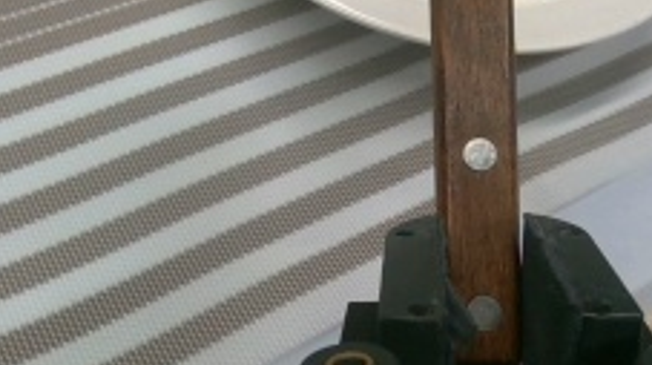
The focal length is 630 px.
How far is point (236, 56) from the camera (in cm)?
24.5
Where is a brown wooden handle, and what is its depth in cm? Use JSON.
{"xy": [475, 133], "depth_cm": 10.3}
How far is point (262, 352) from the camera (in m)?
0.196
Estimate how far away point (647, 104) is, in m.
0.261
